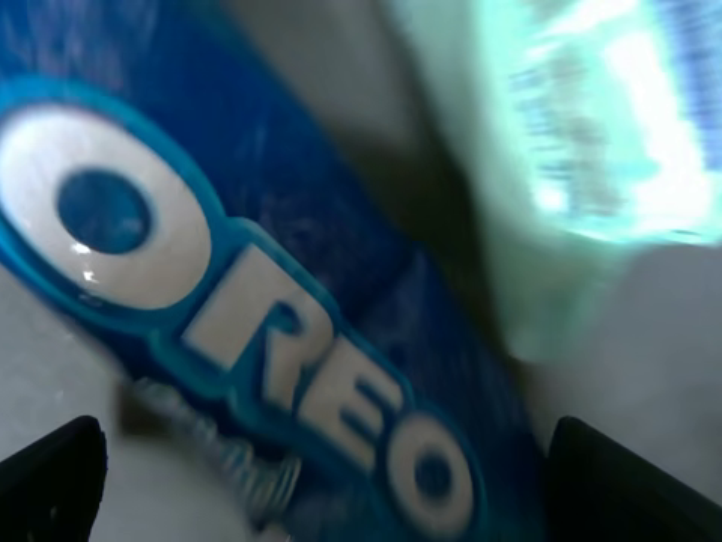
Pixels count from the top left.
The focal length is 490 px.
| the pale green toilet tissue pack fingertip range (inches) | 3 |
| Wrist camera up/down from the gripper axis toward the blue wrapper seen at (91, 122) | up |
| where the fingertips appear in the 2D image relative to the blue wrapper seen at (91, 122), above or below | below |
